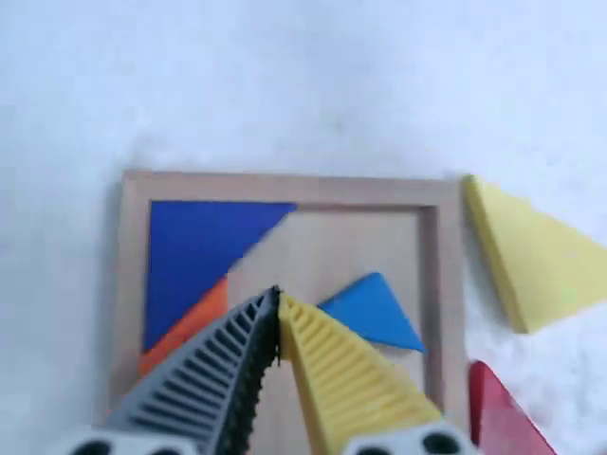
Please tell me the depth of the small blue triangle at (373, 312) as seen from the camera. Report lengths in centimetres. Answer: 15.1 centimeters
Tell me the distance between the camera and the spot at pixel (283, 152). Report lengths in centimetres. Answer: 16.0 centimeters
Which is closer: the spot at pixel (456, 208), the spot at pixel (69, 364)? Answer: the spot at pixel (69, 364)
